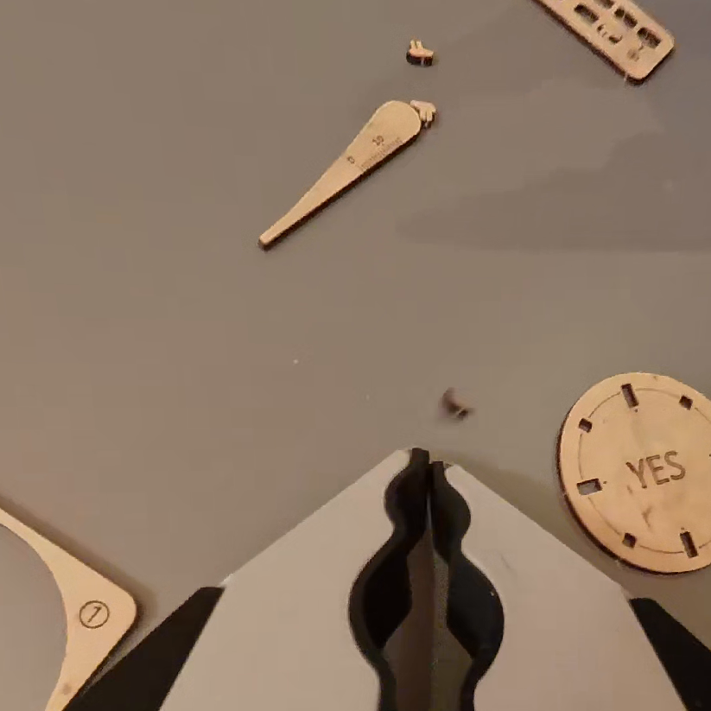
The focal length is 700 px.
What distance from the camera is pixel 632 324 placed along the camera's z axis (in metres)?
0.187

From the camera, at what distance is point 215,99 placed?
20.1 centimetres

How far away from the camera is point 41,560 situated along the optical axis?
0.452 feet

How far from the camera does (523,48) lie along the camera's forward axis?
0.749 feet

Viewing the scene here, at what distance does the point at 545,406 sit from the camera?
171 mm

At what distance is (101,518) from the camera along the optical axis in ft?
0.474

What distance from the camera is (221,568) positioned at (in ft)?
0.466

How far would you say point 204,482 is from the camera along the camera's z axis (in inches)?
5.94
